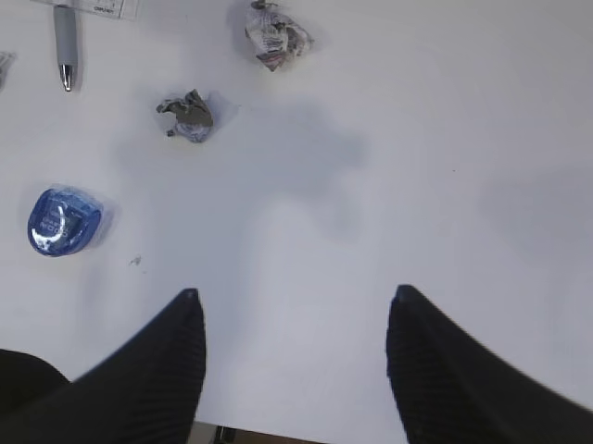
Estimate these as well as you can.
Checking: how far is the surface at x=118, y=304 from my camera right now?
The depth is 306 millimeters.
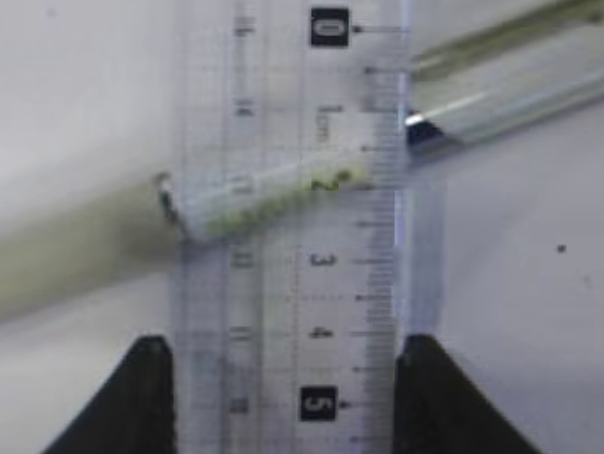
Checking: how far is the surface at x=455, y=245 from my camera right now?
The depth is 130 millimeters.
